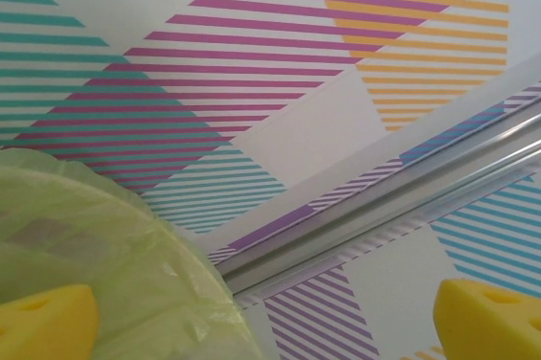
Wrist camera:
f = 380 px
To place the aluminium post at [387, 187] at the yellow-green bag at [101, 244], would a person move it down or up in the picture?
Down.

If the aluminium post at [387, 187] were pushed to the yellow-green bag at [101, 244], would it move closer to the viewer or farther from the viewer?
Closer.

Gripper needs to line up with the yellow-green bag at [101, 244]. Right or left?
Left.

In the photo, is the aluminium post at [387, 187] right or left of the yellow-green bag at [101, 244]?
Right.

